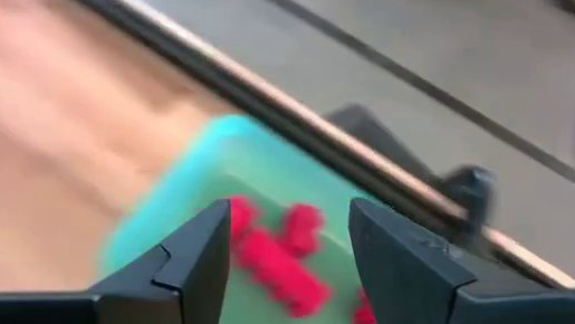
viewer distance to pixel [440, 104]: 1.53 metres.
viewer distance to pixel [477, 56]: 1.74 metres.
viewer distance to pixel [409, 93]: 1.52 metres.
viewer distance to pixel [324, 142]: 0.31 metres.
